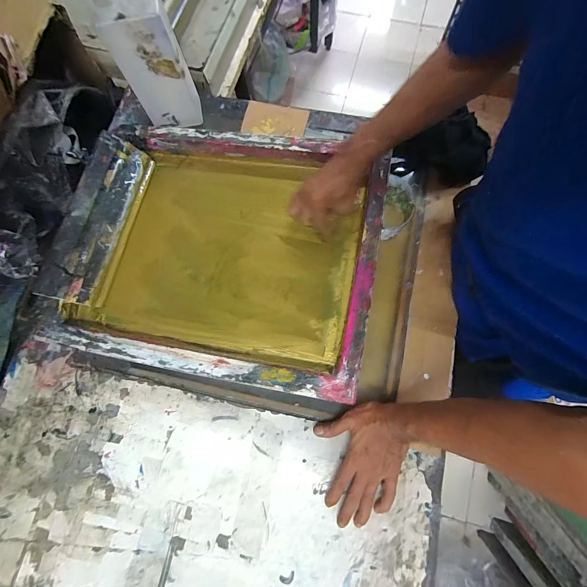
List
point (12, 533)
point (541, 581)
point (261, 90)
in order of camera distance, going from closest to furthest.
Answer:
point (12, 533) → point (541, 581) → point (261, 90)

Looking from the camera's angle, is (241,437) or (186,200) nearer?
(241,437)

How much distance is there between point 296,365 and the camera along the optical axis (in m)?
0.44

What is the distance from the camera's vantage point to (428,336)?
47.9cm

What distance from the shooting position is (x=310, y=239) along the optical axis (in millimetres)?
488

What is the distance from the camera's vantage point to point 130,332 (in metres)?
0.48

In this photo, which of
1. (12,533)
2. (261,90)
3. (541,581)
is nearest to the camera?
(12,533)

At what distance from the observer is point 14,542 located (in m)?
0.42

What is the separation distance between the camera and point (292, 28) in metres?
1.30

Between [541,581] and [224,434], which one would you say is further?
[541,581]

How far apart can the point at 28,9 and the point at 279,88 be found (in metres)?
1.09

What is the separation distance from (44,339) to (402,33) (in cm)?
214.3

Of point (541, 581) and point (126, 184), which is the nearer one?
point (126, 184)

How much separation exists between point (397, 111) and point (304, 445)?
0.48m

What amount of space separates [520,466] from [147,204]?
62.1cm

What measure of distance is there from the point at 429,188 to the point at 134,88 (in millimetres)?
545

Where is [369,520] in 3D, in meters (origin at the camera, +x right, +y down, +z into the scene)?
(0.109, 0.324, 0.416)

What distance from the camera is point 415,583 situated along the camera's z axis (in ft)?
1.31

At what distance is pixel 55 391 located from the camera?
469 millimetres

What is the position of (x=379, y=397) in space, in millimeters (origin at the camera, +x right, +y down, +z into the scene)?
(144, 176, 490)

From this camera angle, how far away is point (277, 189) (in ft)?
1.68

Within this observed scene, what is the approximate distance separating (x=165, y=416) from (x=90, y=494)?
5.80 inches

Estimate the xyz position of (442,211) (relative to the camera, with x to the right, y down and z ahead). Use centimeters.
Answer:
(26.8, -14.8, 52.3)
